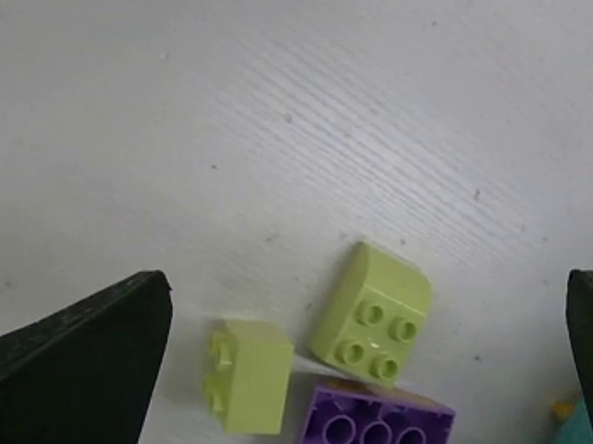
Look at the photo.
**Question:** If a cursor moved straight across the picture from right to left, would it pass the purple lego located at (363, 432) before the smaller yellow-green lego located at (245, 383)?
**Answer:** yes

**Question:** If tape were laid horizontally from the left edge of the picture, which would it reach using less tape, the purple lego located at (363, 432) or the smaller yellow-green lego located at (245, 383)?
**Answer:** the smaller yellow-green lego

